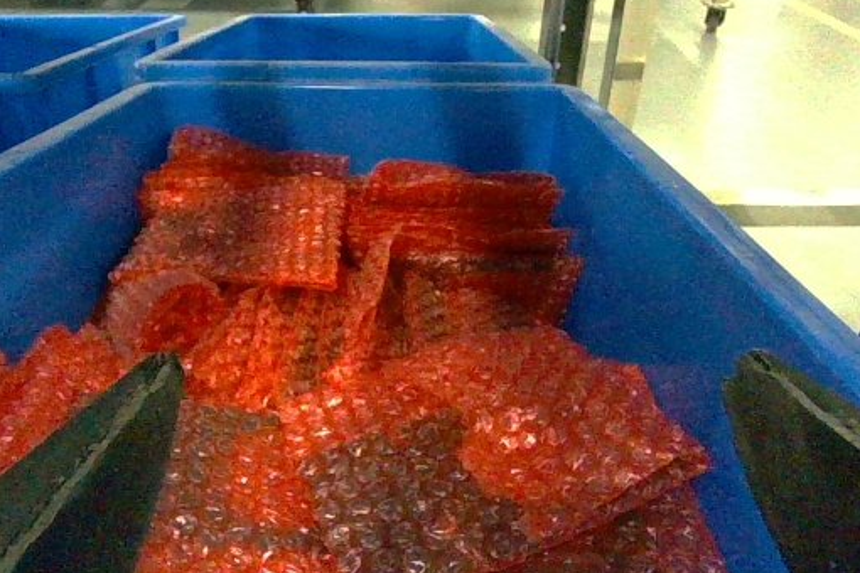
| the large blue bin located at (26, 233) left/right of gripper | left |
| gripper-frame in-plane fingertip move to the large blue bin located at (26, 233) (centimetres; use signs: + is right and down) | -20.2, 11.5 |
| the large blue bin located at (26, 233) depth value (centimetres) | 35.4 |
